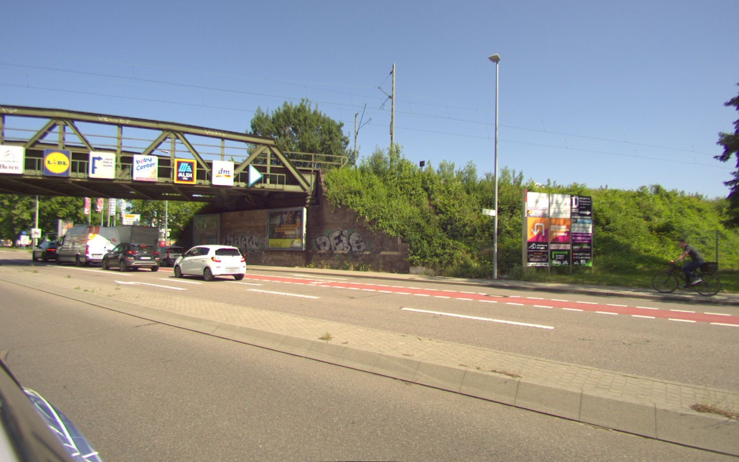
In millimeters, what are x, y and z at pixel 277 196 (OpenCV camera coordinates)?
(-6678, -2492, 29652)

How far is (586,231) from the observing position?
18.7 metres

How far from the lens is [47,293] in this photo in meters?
10.7

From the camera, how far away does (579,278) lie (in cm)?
1688

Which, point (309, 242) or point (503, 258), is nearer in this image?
point (503, 258)

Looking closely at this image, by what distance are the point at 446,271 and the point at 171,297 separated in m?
12.8

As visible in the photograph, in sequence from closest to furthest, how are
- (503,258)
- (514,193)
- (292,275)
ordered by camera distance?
1. (503,258)
2. (292,275)
3. (514,193)

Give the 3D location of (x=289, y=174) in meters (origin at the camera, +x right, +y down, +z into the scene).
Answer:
(-5.14, -3.73, 26.51)

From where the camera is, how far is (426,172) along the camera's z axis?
27627 millimetres

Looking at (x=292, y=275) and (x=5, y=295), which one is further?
(x=292, y=275)

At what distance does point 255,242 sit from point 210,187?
5.87m

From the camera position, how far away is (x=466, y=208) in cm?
2497

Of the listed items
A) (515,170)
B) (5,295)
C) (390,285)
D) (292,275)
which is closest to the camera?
(5,295)

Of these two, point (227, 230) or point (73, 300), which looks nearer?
point (73, 300)

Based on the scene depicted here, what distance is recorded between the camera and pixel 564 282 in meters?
16.1

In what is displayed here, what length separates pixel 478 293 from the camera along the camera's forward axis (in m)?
12.8

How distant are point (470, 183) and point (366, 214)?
8.92 meters

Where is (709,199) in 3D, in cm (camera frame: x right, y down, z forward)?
(3307, -280, 3672)

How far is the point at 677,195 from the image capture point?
113 feet

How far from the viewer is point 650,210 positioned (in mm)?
29681

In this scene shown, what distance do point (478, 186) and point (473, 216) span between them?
372 cm

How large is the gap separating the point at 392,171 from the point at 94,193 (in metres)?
20.8

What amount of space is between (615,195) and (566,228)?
54.1 feet
